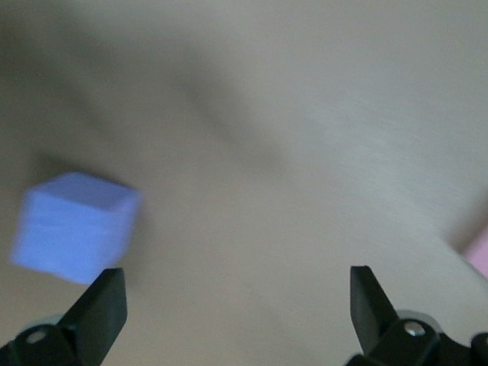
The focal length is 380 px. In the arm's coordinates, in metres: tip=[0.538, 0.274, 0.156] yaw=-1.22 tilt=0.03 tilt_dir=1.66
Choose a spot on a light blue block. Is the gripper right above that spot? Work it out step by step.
Light blue block: pixel (77, 219)
Going straight down, the gripper lands at: (255, 182)
Gap right in the picture ≈ -0.124 m
Gap up in the picture ≈ -0.011 m
Picture right, in the arm's axes = (cos(yaw), sin(yaw)) = (cos(-1.22), sin(-1.22)) = (0.344, -0.939)
Picture up, in the arm's axes = (-sin(yaw), cos(yaw)) = (0.939, 0.344)
Move = gap right × picture right + gap up × picture up = -0.124 × (0.344, -0.939) + (-0.011) × (0.939, 0.344) = (-0.053, 0.113) m
New position = tip + move = (0.538, 0.274) + (-0.053, 0.113) = (0.485, 0.387) m
Distance to move = √((-0.053)² + 0.113²) = 0.125 m
Lined up (within 0.02 m)? 0.125 ≥ 0.02, so no
